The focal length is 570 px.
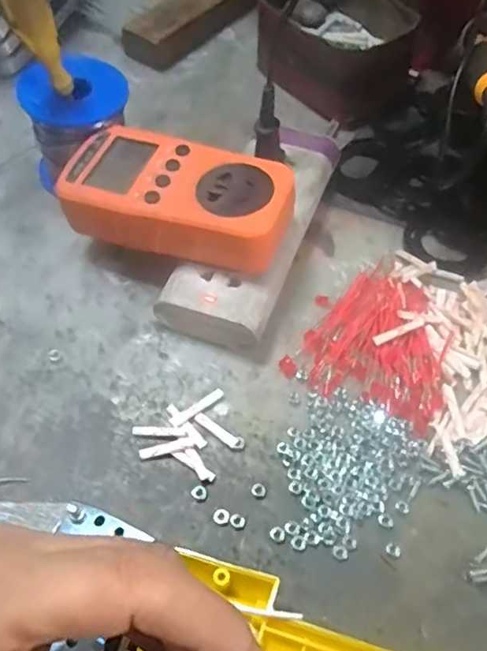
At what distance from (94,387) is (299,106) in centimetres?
28.8

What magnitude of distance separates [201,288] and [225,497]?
115mm

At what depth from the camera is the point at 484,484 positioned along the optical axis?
0.29 meters

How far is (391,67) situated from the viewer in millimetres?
446

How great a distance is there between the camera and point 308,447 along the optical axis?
0.30 metres

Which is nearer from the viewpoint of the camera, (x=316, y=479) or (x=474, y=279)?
(x=316, y=479)

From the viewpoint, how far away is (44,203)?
0.39m

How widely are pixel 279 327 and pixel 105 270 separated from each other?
0.11 metres

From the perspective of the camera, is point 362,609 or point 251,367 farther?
point 251,367

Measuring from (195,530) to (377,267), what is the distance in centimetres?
20.0

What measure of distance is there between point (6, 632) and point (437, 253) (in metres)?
0.34

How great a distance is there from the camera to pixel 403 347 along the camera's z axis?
1.080 ft

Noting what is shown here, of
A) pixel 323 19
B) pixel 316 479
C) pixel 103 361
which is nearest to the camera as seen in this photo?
pixel 316 479

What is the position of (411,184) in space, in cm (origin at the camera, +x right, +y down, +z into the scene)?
(12.0, -10.0, 41.3)

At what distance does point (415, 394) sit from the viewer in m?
0.32

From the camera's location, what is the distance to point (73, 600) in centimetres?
12.9

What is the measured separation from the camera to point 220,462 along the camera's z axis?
294mm

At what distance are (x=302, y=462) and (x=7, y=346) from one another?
6.95 inches

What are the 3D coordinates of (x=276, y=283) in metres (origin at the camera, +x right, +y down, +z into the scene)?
(0.019, -0.024, 0.334)

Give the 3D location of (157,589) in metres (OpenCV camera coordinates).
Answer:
(-0.021, 0.063, 0.134)

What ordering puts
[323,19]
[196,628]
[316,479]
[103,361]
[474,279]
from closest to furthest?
[196,628]
[316,479]
[103,361]
[474,279]
[323,19]

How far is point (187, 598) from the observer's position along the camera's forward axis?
0.14 meters

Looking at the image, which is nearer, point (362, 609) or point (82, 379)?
point (362, 609)
